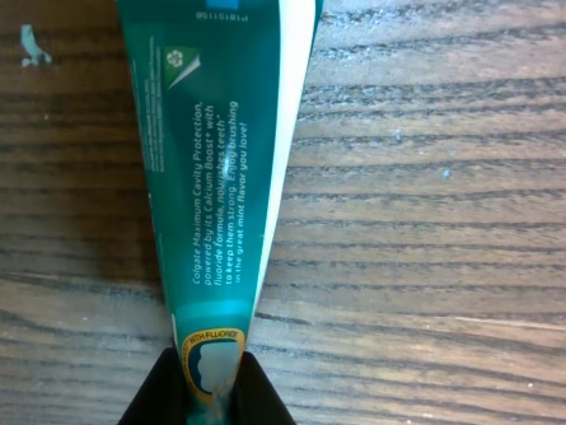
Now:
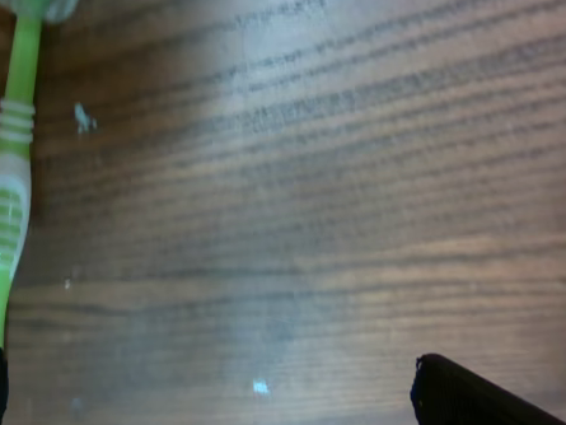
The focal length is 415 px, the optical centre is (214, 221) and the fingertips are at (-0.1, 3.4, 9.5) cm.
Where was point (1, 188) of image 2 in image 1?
out of view
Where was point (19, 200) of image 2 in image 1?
out of view
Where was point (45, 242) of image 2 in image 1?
out of view
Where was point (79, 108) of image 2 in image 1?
[27, 30]
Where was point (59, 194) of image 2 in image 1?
out of view
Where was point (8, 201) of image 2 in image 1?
out of view
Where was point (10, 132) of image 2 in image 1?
out of view
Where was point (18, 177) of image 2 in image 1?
out of view
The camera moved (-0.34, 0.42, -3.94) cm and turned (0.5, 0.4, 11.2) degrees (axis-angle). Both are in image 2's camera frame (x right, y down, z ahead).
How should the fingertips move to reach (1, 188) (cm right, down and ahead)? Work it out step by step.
In image 1: out of view, so can't triangulate
Estimated depth ≈ 10.9 cm
Right of the camera = (x - centre x) * depth / focal length = (1 - 214) * 10.9 / 415 = -5.6 cm
Down from the camera = (y - centre y) * depth / focal length = (188 - 221) * 10.9 / 415 = -0.9 cm
Offset = (right, down, depth) - fingertips = (-5.6, -0.9, 10.9) - (-0.1, 3.4, 9.5) = (-5.5, -4.3, 1.4) cm
Between the fingers? no
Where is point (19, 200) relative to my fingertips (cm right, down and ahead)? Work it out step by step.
In image 1: out of view, so can't triangulate
Estimated depth ≈ 11.3 cm
Right of the camera = (x - centre x) * depth / focal length = (19 - 214) * 11.3 / 415 = -5.3 cm
Down from the camera = (y - centre y) * depth / focal length = (200 - 221) * 11.3 / 415 = -0.6 cm
Offset = (right, down, depth) - fingertips = (-5.3, -0.6, 11.3) - (-0.1, 3.4, 9.5) = (-5.2, -4.0, 1.8) cm
Between the fingers? no
